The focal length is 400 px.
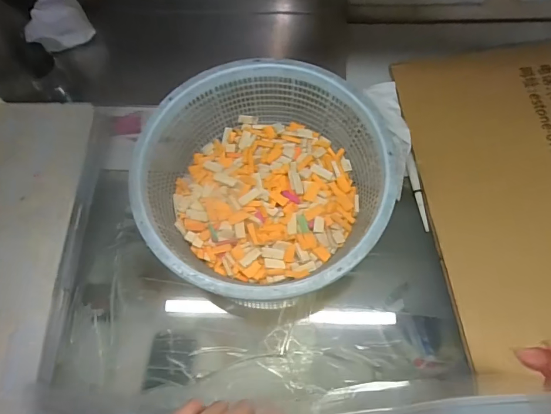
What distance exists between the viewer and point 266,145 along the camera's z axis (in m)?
0.493

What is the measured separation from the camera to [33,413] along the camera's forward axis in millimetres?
367

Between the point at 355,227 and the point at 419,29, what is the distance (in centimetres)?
39.9

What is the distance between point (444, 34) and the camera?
2.108 feet

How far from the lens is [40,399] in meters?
0.378

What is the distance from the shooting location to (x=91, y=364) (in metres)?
0.430

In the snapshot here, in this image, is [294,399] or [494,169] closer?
[294,399]

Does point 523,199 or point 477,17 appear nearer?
point 523,199

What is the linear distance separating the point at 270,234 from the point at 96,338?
22.5 centimetres

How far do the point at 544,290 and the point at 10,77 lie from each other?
742 mm

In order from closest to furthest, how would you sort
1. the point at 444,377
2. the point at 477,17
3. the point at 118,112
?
the point at 444,377 → the point at 118,112 → the point at 477,17

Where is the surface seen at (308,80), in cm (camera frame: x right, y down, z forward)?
(3.6, -13.9, 44.4)

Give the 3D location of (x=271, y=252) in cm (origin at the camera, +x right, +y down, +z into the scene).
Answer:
(-0.5, 4.9, 42.8)

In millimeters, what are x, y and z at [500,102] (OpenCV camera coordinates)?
(288, -133, 512)

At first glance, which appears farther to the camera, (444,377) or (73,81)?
(73,81)

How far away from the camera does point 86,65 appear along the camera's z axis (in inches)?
23.72

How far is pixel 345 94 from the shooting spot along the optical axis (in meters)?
0.432

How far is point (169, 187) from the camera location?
45.9 cm

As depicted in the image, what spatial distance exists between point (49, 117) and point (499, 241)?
1.845 ft

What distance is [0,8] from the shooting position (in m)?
0.543

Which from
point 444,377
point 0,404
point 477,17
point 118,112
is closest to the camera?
point 0,404

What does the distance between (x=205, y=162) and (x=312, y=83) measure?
153 mm
